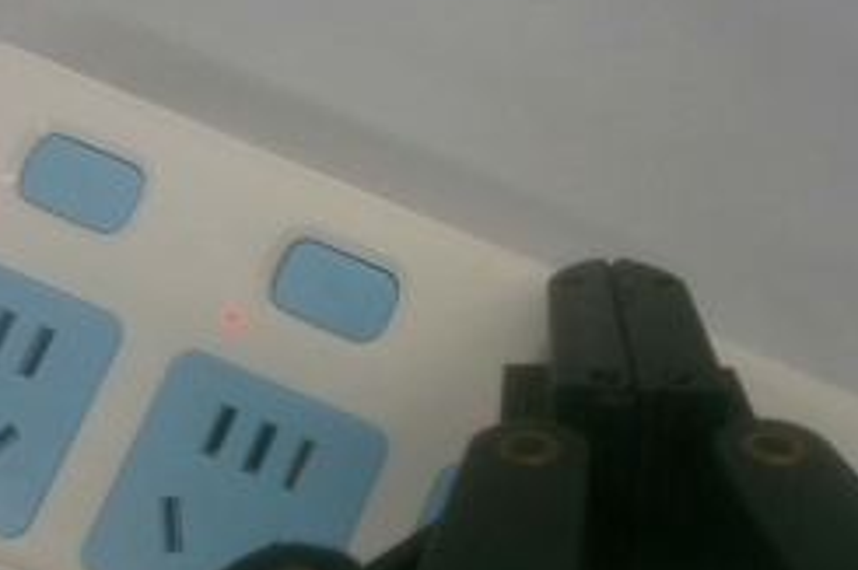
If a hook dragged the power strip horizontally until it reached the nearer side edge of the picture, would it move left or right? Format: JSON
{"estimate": "left"}
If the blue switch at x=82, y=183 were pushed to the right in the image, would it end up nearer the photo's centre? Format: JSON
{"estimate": "yes"}
